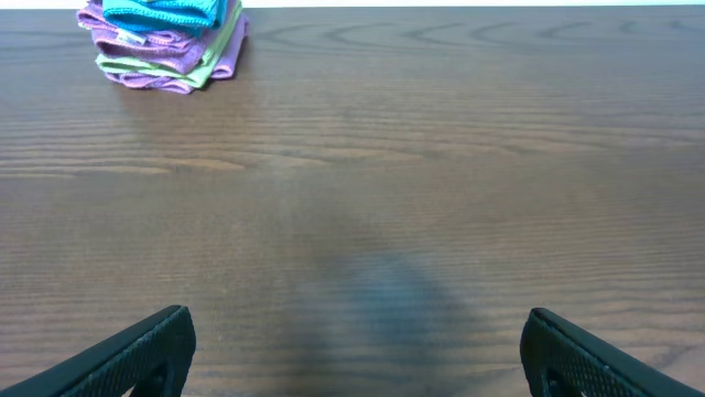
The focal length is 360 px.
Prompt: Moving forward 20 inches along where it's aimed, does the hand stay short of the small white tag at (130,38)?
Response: nope

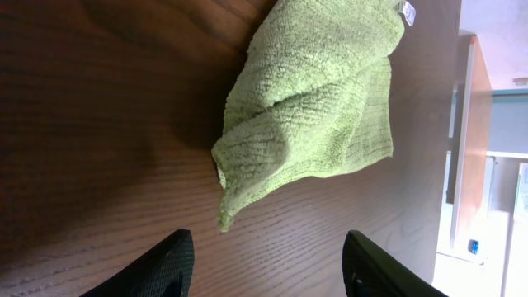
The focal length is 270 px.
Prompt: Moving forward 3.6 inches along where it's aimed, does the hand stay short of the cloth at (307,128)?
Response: nope

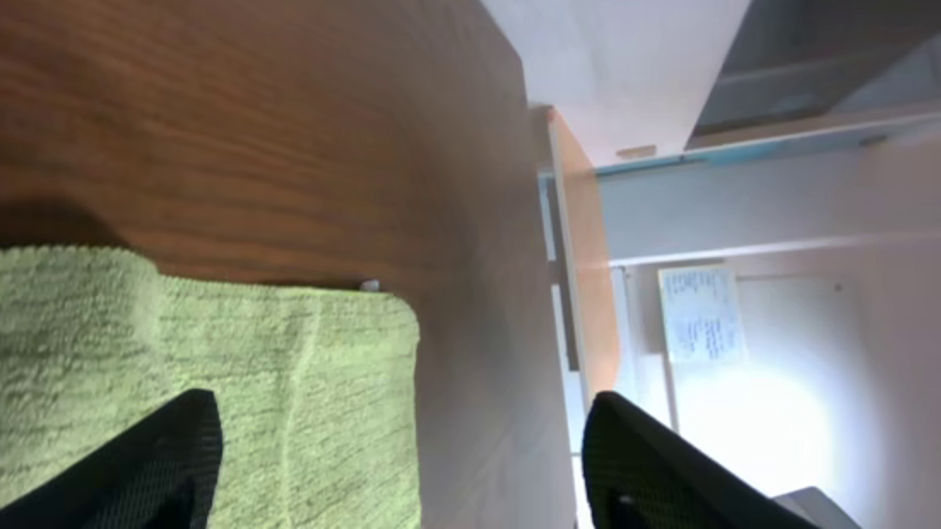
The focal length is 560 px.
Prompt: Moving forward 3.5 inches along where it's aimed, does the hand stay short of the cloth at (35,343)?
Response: nope

